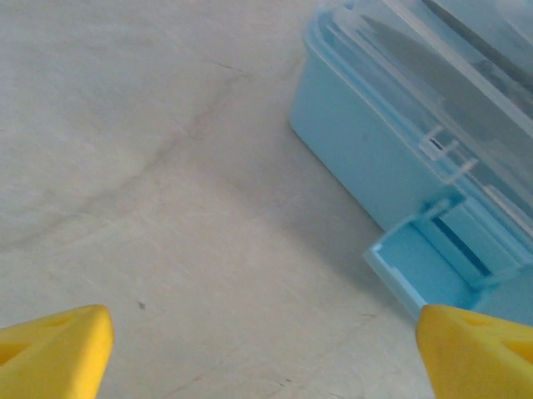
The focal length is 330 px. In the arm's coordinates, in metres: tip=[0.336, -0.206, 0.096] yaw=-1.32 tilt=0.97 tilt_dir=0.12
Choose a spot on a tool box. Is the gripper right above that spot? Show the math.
Tool box: at (358, 150)
Where the gripper would land: (234, 347)
Error right in the picture: about 0.058 m
Error up in the picture: about 0.094 m
Picture right, in the arm's axes = (cos(yaw), sin(yaw)) = (cos(-1.32), sin(-1.32)) = (0.248, -0.969)
Picture up, in the arm's axes = (-sin(yaw), cos(yaw)) = (0.969, 0.248)
Move = error right * picture right + error up * picture up = 0.058 * (0.248, -0.969) + 0.094 * (0.969, 0.248) = (0.105, -0.033) m
Goal = tip + move = (0.336, -0.206) + (0.105, -0.033) = (0.441, -0.239) m
Length of the move = sqrt(0.105^2 + (-0.033)^2) = 0.110 m
Lined up (within 0.02 m)? 0.110 >= 0.02, so no
